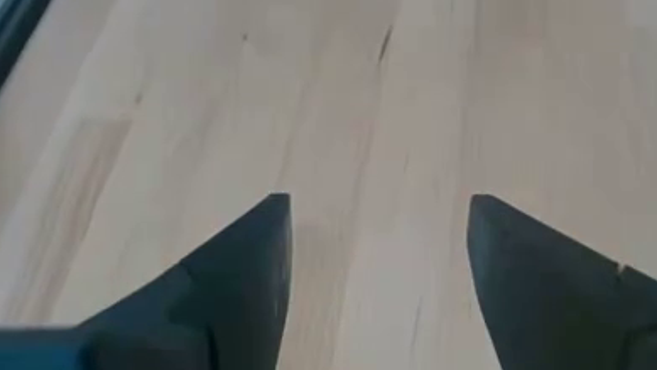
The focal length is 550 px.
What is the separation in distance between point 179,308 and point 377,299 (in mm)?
217

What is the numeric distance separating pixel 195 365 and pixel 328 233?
0.231m

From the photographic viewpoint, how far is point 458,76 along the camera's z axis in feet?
1.057

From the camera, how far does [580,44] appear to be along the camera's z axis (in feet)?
1.074

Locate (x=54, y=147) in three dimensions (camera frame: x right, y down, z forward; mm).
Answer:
(-159, -22, 315)

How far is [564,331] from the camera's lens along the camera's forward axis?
0.073 metres

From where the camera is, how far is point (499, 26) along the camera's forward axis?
33.6 cm

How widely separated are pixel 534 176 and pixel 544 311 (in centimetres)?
23.2

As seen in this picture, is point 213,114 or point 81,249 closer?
point 81,249

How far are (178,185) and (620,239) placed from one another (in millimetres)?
231

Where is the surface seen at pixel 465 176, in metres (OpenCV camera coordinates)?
(0.073, -0.005, 0.296)

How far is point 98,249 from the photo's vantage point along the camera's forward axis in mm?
288

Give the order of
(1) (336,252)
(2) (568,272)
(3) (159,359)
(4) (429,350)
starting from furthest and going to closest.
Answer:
(1) (336,252) > (4) (429,350) > (2) (568,272) > (3) (159,359)

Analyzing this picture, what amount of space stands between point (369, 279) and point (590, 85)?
172 mm

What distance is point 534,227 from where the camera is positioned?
0.091m

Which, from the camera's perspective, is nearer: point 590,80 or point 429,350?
point 429,350

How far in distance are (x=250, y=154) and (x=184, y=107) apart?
53 millimetres

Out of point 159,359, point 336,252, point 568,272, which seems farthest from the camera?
point 336,252

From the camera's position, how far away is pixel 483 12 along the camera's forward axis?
0.340 metres

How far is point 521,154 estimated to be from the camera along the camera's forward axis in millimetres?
300

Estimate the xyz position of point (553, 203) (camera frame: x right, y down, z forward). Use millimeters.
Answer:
(116, 9, 288)

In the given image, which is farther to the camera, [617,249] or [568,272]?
[617,249]

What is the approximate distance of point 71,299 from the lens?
27.8cm
